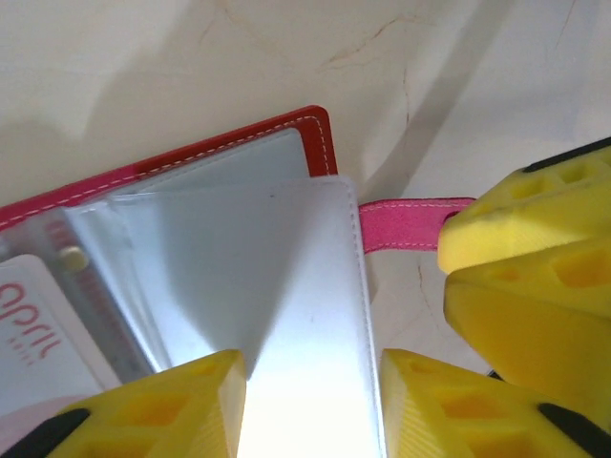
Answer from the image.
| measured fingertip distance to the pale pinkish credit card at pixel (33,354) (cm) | 6.3 |
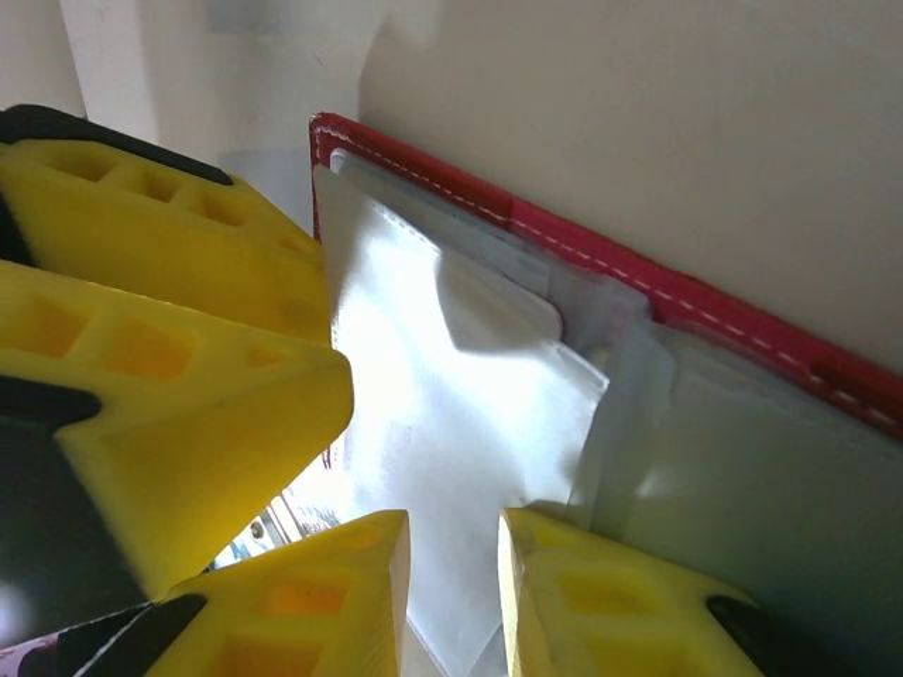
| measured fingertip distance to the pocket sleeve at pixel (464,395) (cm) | 2.4 |
